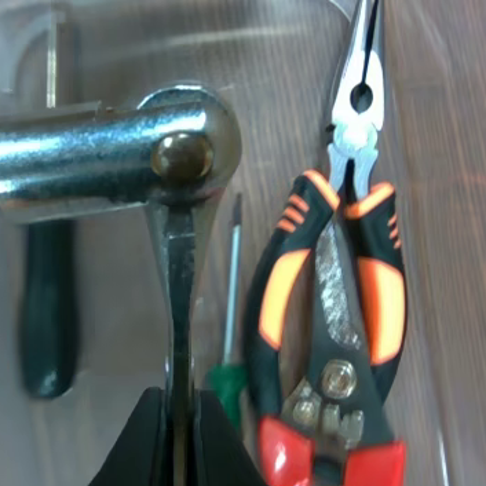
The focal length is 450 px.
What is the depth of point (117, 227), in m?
0.178
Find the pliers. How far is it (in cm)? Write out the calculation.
Location: (325, 428)
Endpoints: (266, 247), (399, 247)
Span in the image = 399 - 266 = 133 px
Physical span ≈ 4.8 cm
Distance = focal length * physical span / span in the image = 450 * 4.8 / 133 = 16.2 cm
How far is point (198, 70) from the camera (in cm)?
17.8
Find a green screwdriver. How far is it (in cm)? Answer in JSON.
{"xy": [227, 377], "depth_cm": 16.8}
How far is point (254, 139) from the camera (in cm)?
17.9
